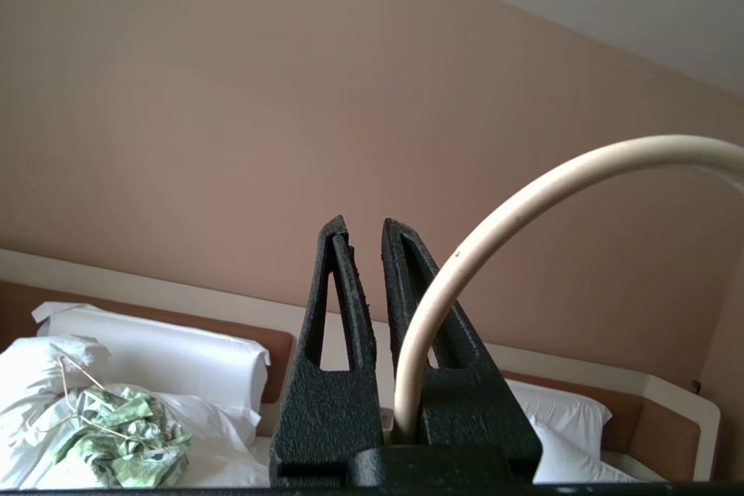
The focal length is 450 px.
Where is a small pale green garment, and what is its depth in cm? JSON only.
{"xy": [143, 462], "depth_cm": 90.5}
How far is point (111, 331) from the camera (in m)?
1.419
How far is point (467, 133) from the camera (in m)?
1.704
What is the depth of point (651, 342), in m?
2.095
